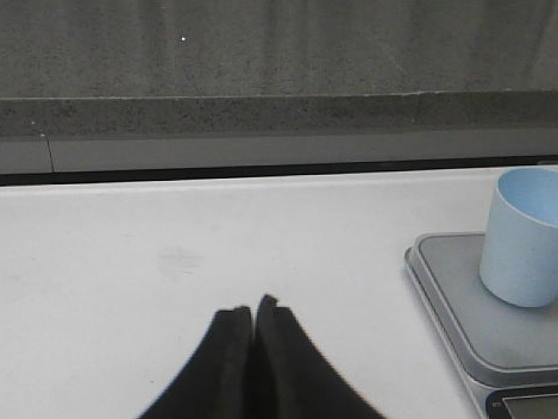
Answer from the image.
What's the camera depth reading for the point at column 182, row 375?
A. 0.090 meters
B. 0.839 meters
C. 0.399 meters
D. 0.190 meters
=> A. 0.090 meters
how far away is the point at column 522, row 387 from the camera in this shot
A. 0.402 meters
B. 0.867 meters
C. 0.591 meters
=> A. 0.402 meters
From this vantage point, how far off is the point at column 461, row 37?
A. 0.752 meters
B. 1.621 meters
C. 0.349 meters
D. 3.495 meters
=> A. 0.752 meters
Answer this for the image: the point at column 60, row 213 closer to the camera than the point at column 380, row 52?
A. No
B. Yes
=> B. Yes
